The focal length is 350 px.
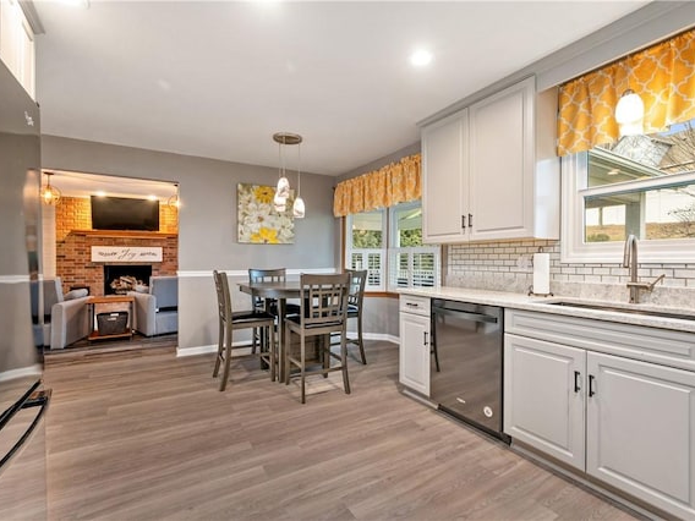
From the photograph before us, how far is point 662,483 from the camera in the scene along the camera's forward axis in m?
1.42

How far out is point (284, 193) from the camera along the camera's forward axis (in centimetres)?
344

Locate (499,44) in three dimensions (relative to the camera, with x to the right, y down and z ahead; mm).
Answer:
(918, -1300, 2075)

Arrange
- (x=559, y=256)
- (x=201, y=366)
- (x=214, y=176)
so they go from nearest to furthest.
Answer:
(x=559, y=256), (x=201, y=366), (x=214, y=176)

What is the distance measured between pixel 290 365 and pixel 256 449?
1343 mm

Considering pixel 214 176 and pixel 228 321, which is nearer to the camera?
pixel 228 321

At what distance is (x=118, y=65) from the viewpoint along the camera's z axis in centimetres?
236

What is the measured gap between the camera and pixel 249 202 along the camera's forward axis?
4692 millimetres

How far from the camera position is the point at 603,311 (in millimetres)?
1766

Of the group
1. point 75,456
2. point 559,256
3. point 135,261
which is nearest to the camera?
point 75,456

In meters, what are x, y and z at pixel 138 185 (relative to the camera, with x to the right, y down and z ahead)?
(-3.64, -1.32, 6.22)

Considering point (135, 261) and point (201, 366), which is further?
point (135, 261)

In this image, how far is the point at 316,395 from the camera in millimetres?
2900

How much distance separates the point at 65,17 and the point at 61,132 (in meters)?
2.17

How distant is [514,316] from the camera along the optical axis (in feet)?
6.65

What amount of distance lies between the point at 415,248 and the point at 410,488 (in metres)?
2.96

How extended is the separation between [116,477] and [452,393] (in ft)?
6.65

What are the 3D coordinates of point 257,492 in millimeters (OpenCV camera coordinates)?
(-438, 1135, 1724)

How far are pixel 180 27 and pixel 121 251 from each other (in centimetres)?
660

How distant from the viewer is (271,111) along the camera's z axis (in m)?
3.06

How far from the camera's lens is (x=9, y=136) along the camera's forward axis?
1.08 metres

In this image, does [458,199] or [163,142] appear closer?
[458,199]

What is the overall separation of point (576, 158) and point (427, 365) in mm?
1792
